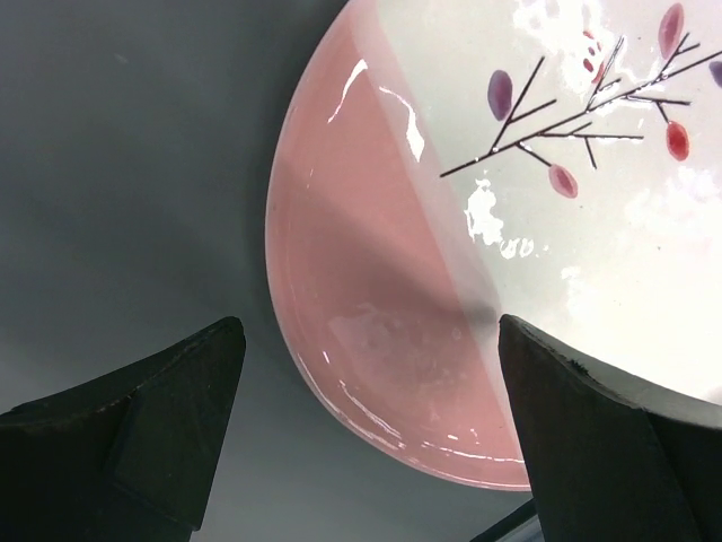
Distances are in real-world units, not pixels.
A straight line from the point at (548,304) to the point at (537,92) would be 0.07 metres long.
Relative to the camera, the point at (548,304) is deeper than the point at (537,92) by 0.03 metres.
A string stretched from the point at (500,235) to the point at (134,66) would measure 0.12 metres.
Between the point at (278,360) and the point at (134,66), the lens is nearest to the point at (134,66).
The range from the camera to the point at (500,235) is 0.14 metres.
